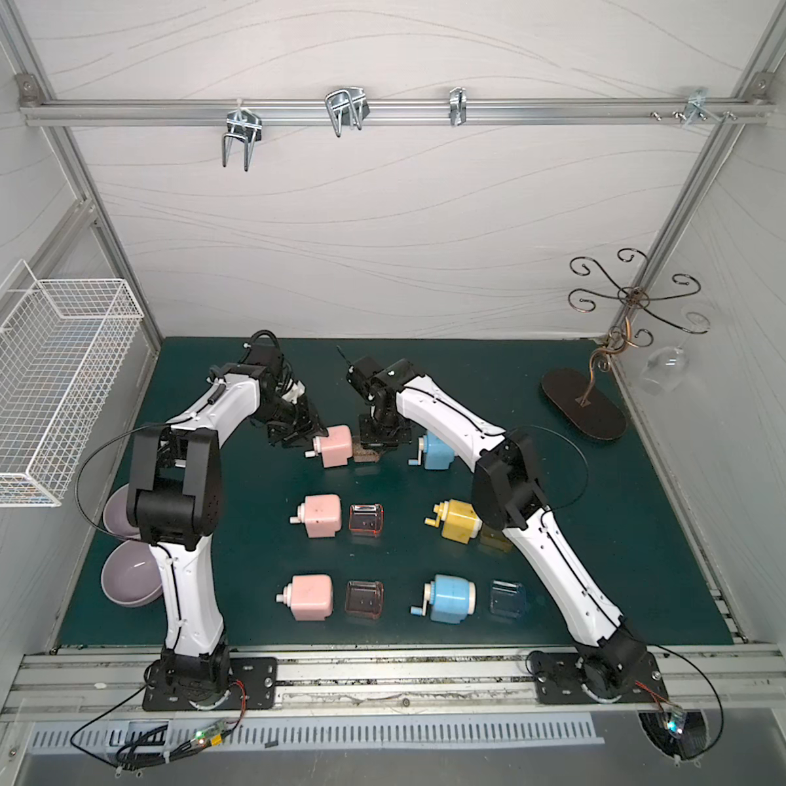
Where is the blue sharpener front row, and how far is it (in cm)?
(449, 598), 75.9 cm
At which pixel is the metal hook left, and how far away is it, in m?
(243, 125), 0.799 m
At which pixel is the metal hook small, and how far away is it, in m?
(458, 112), 0.796 m
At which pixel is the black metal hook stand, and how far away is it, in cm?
(593, 410), 107.7 cm
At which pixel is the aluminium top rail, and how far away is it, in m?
(729, 110), 0.806 m
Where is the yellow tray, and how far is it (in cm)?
(490, 537), 90.4 cm
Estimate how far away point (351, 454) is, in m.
0.979
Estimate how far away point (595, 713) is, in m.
0.730
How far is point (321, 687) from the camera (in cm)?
75.8
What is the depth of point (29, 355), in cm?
75.8
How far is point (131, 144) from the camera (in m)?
0.883
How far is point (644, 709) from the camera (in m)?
0.738
